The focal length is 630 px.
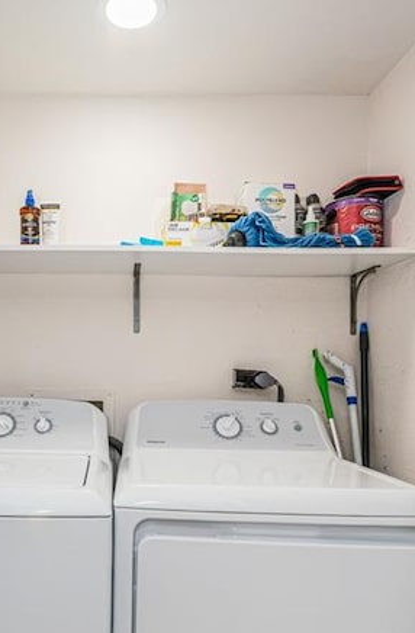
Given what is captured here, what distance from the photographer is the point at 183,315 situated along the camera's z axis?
7.08ft

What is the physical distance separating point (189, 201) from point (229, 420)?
709 mm

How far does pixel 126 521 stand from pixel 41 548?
192 mm

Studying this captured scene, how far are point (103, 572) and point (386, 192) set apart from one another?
4.65 feet

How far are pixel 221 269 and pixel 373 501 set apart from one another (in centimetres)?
96

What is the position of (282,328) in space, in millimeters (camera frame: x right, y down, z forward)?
(237, 57, 2189)

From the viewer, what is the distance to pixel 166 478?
1.42 m

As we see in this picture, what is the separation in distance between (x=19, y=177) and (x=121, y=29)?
0.57m

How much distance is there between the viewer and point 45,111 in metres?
2.21

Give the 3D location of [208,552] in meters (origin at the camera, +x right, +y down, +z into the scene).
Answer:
(0.00, 0.50, 1.28)

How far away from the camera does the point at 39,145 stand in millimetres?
2190

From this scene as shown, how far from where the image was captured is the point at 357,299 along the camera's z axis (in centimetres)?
223

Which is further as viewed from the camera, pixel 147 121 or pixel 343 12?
pixel 147 121

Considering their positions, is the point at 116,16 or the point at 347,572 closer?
the point at 347,572

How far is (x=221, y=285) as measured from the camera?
2182mm

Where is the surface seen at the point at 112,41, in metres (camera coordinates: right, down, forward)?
(-0.28, -0.75, 1.93)

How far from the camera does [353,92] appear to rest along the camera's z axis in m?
2.34

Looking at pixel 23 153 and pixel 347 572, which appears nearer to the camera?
pixel 347 572

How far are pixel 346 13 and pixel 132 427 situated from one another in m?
1.25

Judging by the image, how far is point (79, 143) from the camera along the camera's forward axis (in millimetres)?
2203

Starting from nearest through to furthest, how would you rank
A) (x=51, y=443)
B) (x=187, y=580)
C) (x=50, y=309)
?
(x=187, y=580), (x=51, y=443), (x=50, y=309)

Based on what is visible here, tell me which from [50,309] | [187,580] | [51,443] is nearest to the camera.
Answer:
[187,580]

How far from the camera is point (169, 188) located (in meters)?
2.22
